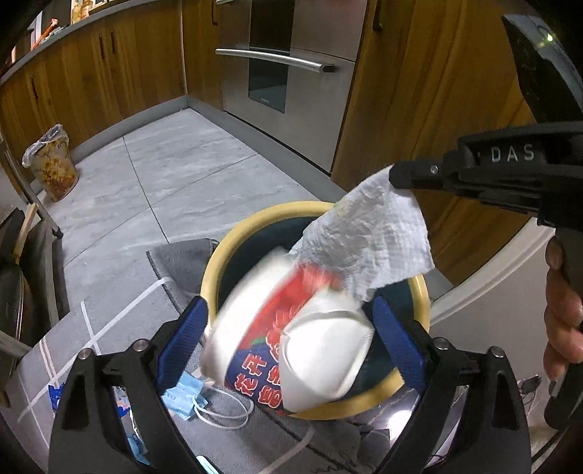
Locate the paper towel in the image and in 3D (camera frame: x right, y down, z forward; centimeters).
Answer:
(375, 237), at (6.0, -0.1, 14.7)

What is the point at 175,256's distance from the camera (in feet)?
0.985

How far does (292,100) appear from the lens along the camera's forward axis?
528 millimetres

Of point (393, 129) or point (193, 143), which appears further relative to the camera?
point (193, 143)

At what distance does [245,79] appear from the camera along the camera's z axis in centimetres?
60.8

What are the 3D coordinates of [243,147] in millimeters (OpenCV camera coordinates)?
(-185, -374, 843)

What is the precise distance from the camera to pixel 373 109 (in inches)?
14.86

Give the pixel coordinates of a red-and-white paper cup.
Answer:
[291, 346]

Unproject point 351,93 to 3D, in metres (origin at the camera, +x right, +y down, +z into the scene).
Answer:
(0.135, -0.312, 0.391)

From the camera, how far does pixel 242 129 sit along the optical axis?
812mm

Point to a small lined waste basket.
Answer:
(51, 167)

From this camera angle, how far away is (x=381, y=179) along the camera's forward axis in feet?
0.465

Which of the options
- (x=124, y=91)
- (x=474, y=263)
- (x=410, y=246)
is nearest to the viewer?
(x=410, y=246)

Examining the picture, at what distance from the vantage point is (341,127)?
0.467m

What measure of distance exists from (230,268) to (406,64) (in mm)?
442

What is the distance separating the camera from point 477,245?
333 mm

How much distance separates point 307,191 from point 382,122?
0.358 meters

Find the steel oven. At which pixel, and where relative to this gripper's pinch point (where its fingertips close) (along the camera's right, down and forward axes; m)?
[288, 73], offset (-0.001, -0.474, 0.342)

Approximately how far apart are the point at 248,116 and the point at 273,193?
1.056 feet

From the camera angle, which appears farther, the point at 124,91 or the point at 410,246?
the point at 124,91

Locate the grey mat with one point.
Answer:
(127, 291)

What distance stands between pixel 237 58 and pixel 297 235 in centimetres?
69.1

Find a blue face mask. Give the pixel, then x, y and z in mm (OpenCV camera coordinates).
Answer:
[182, 397], at (-102, 152, 157)
